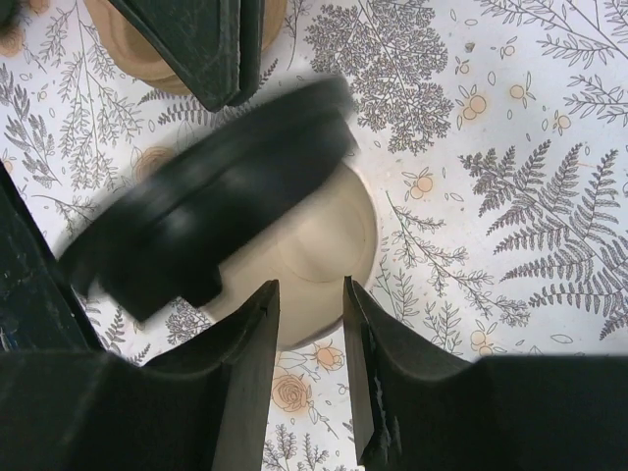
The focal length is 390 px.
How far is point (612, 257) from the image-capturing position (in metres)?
0.23

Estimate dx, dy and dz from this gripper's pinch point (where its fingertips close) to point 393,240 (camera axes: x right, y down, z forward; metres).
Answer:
(0.054, -0.018, 0.108)

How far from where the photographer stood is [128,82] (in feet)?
0.96

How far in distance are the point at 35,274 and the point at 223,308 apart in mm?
171

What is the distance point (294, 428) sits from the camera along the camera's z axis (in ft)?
0.90

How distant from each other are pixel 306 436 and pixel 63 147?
0.951 feet

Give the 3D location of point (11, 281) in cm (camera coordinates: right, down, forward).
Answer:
(-25.4, 3.5, 31.9)

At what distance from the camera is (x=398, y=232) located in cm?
25.6

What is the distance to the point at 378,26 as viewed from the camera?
25.6cm

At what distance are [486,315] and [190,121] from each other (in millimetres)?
246

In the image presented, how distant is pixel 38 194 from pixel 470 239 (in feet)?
1.09

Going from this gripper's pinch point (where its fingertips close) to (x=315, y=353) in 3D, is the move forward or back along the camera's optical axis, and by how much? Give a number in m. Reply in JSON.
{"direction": "forward", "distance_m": 0.120}

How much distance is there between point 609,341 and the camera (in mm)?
233

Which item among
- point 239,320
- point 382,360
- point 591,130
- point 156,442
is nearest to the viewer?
point 156,442

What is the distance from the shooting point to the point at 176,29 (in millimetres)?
122

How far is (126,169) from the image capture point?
0.29 metres

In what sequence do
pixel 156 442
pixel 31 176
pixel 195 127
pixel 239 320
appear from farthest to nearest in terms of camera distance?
1. pixel 31 176
2. pixel 195 127
3. pixel 239 320
4. pixel 156 442

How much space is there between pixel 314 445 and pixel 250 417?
0.21m

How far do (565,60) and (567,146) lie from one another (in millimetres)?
53

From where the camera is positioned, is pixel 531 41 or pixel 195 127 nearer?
pixel 531 41

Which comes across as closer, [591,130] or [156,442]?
[156,442]

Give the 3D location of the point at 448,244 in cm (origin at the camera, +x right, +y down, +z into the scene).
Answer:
(8.7, 0.3, 25.0)

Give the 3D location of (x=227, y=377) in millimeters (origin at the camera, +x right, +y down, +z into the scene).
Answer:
(-15, 23, 65)

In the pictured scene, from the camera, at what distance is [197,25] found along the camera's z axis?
0.395ft

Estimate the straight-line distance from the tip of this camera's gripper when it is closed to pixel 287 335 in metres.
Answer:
0.13

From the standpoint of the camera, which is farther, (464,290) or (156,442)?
(464,290)

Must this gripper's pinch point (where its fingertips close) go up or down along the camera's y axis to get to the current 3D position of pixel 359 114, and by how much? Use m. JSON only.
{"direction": "up", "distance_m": 0.104}
